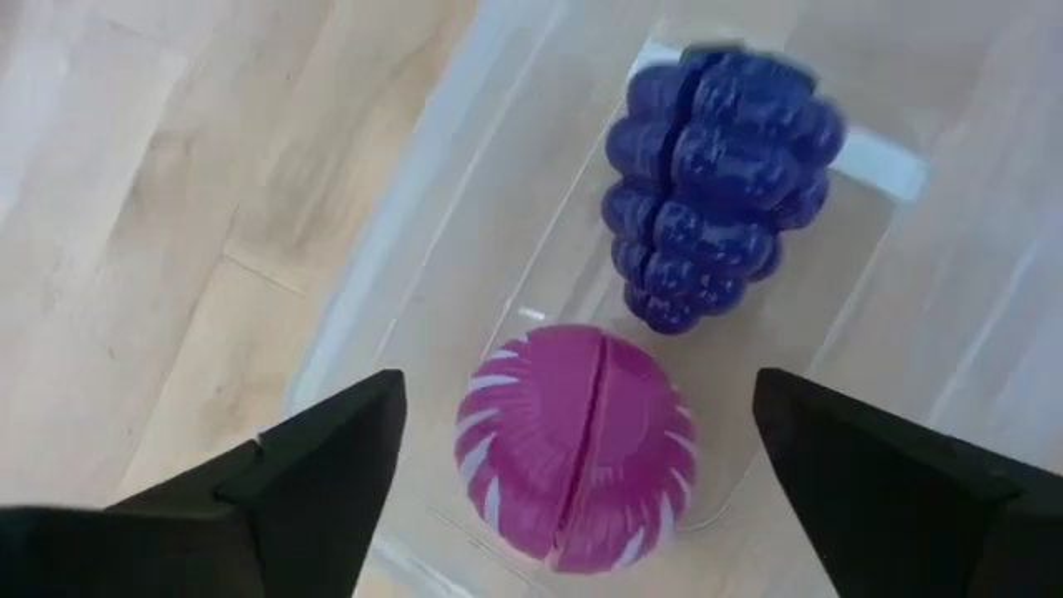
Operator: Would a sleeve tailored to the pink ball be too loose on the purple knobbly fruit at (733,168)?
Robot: yes
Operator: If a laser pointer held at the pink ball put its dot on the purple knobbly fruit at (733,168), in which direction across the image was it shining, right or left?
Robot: right
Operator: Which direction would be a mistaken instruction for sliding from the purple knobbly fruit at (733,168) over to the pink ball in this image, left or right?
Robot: right
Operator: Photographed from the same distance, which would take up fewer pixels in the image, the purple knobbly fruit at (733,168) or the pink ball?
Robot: the purple knobbly fruit
